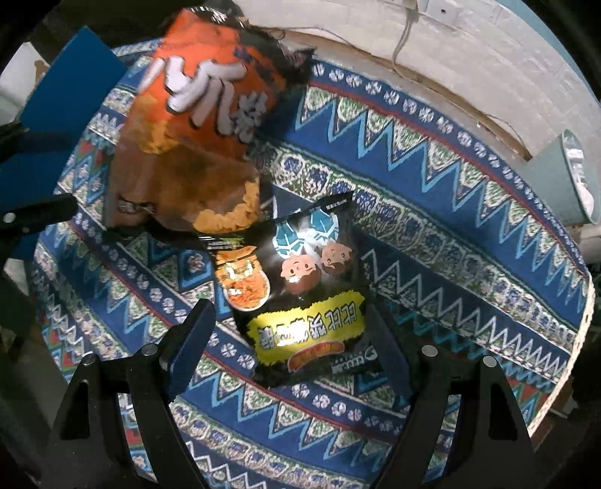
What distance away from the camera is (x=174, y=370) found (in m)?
0.064

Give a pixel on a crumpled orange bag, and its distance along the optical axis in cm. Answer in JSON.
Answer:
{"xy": [195, 124], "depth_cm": 9.5}

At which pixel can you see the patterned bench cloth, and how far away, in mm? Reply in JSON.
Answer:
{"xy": [432, 241], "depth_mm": 129}

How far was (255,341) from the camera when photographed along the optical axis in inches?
4.60

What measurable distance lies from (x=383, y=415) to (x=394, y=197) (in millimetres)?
152

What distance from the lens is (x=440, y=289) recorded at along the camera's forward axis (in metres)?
0.126

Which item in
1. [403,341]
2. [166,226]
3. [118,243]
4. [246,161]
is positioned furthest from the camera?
[118,243]

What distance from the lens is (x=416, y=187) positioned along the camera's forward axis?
129 mm

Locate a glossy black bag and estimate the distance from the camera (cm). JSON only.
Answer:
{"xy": [301, 286], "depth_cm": 11.4}

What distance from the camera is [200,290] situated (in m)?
0.151

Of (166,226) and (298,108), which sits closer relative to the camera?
(166,226)

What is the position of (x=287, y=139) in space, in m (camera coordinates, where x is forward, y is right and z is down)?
(0.147, -0.002, -0.071)

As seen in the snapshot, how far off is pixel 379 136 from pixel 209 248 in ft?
0.411

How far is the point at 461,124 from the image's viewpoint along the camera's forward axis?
114mm

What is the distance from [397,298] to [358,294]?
0.037 metres

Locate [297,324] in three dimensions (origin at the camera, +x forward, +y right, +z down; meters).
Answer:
(0.113, 0.003, 0.041)

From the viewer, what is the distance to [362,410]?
126mm

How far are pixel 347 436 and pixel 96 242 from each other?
0.269m

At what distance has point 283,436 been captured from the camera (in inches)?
5.04

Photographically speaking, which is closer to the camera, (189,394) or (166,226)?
(166,226)
